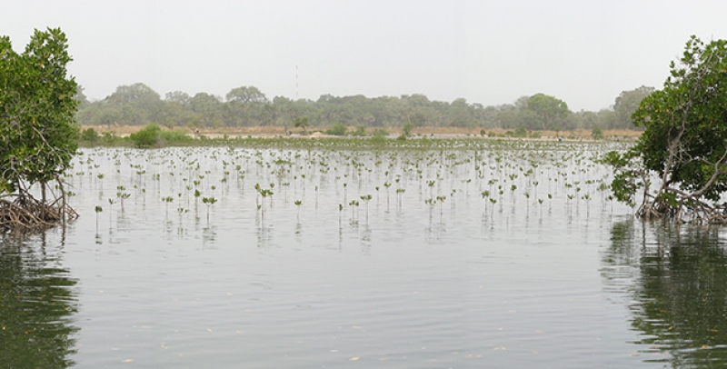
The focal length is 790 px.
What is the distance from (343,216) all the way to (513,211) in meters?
7.49

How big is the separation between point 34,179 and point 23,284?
9.55 metres

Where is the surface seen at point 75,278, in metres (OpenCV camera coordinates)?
(-6.85, 2.24, 18.75)

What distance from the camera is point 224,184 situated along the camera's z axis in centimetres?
4222

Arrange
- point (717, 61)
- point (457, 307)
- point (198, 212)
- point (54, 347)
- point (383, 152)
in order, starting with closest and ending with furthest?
point (54, 347) < point (457, 307) < point (717, 61) < point (198, 212) < point (383, 152)

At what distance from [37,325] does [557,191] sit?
31.5m

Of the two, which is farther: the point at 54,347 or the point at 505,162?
the point at 505,162

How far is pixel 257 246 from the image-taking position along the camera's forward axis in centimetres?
2375

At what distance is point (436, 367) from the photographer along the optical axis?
39.5 feet

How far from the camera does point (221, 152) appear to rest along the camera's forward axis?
237 feet

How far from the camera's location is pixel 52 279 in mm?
18578

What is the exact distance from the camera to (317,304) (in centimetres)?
1625

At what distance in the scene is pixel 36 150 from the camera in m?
24.6

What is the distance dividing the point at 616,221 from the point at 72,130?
20.3m

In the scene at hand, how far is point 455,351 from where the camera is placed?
1291cm

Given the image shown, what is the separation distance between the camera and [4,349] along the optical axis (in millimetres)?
12797

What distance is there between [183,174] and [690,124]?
31088mm

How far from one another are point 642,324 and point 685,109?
48.1 ft

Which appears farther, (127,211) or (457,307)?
(127,211)

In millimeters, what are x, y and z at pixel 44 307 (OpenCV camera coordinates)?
(-6370, 2463, 15742)

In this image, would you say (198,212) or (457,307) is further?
(198,212)

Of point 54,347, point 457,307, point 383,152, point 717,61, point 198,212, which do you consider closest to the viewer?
point 54,347

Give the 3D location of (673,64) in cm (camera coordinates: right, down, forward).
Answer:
(1068, -411, 2709)
